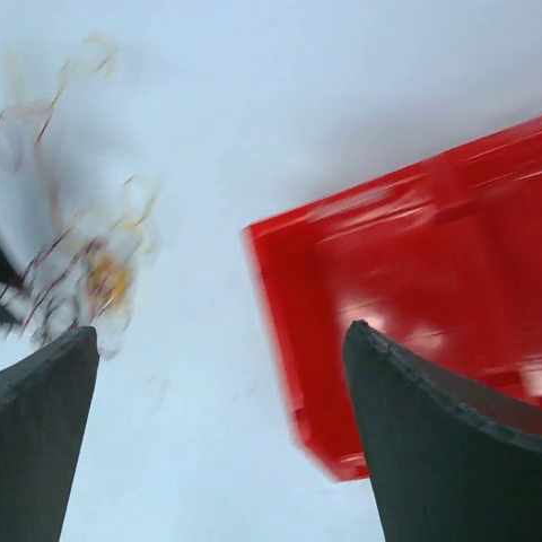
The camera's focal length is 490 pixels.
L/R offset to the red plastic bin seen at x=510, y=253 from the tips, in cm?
Maybe 18.3 centimetres to the right.
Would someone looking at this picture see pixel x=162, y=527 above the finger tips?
No.
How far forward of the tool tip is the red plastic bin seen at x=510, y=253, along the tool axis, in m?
About 0.125 metres.
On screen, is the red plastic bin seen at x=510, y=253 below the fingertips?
No.
